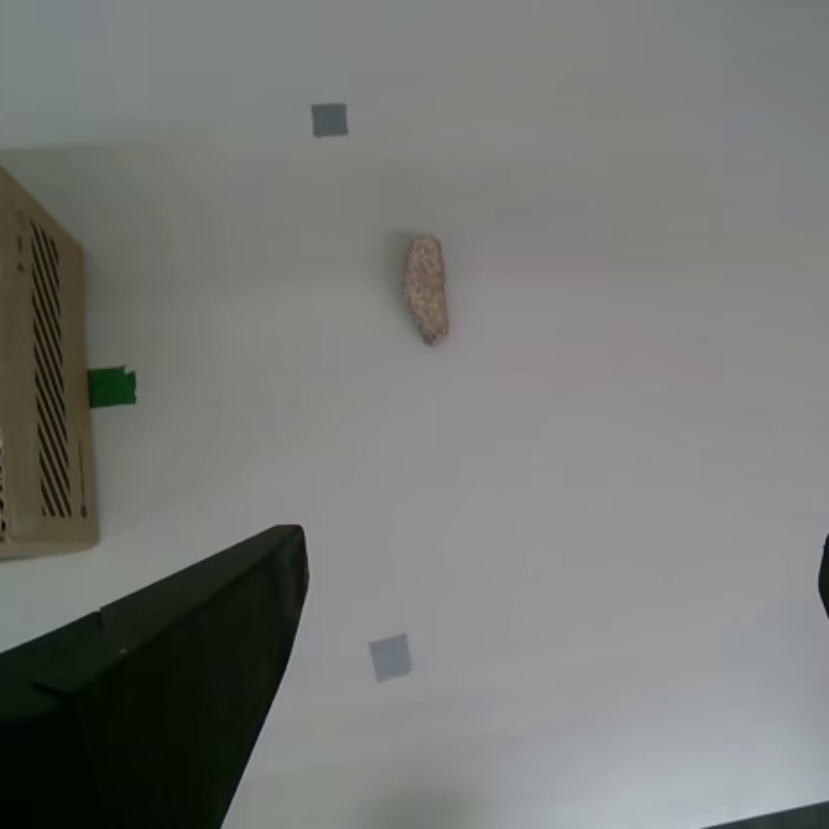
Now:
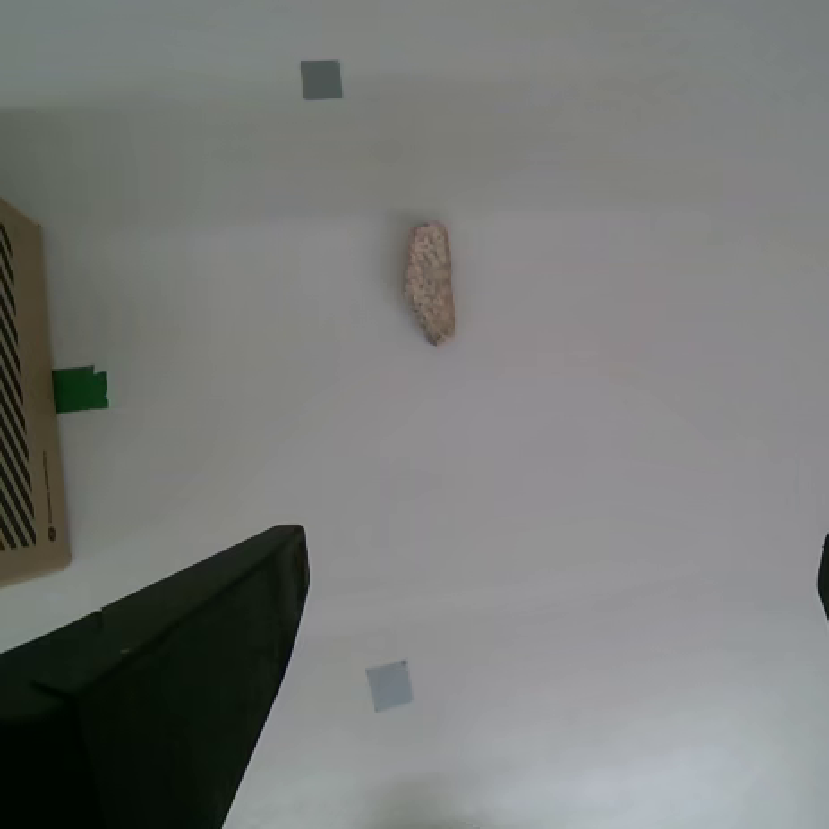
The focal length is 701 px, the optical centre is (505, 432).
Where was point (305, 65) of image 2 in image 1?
[315, 108]
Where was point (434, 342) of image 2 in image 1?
[429, 342]
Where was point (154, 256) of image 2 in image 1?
[180, 271]
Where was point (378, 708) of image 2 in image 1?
[380, 678]
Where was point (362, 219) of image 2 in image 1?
[365, 237]
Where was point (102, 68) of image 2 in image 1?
[139, 112]
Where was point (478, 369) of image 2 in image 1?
[470, 367]
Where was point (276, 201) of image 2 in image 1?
[289, 222]
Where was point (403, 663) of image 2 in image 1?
[404, 637]
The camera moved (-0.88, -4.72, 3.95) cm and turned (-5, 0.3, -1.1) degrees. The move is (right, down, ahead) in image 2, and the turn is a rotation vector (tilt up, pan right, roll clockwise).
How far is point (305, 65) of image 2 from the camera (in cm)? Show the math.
In image 1: (315, 108)
Lens distortion: small
Corrected for the turn = (315, 108) rotated by (5, -0.3, 1.1) degrees = (309, 26)
Disparity in y = 26 − 65 = -39 px
Pixels from centre = 26 − 432 = -406 px
Depth = (focal length × move down − pixels from centre × move ahead) ÷ disparity = (701 × (-4.72) − (-406) × 3.95) ÷ (-39) = (-3308.72 − (-1603.7)) ÷ (-39) = -1705.02 ÷ (-39) = 43.7 cm
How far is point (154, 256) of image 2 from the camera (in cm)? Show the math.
In image 1: (180, 271)
Lens distortion: small
Corrected for the turn = (180, 271) rotated by (5, -0.3, 1.1) degrees = (171, 198)
Disparity in y = 198 − 256 = -58 px
Pixels from centre = 198 − 432 = -234 px
Depth = (focal length × move down − pixels from centre × move ahead) ÷ disparity = (701 × (-4.72) − (-234) × 3.95) ÷ (-58) = (-3308.72 − (-924.3)) ÷ (-58) = -2384.42 ÷ (-58) = 41.1 cm
